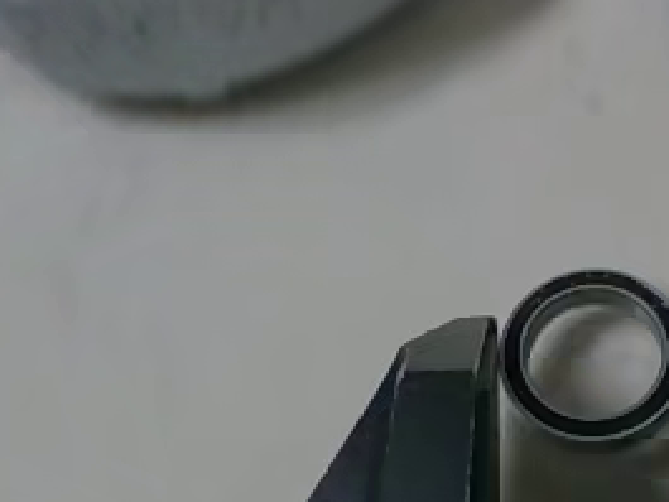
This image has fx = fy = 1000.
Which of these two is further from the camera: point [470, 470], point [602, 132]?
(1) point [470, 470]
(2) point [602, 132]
2
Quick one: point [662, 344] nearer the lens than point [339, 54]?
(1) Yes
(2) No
1
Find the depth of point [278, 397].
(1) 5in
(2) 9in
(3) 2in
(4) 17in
1
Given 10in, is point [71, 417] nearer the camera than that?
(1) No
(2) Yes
2
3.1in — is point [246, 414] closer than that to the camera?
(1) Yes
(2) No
2
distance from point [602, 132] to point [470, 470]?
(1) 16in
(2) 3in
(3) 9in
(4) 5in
2
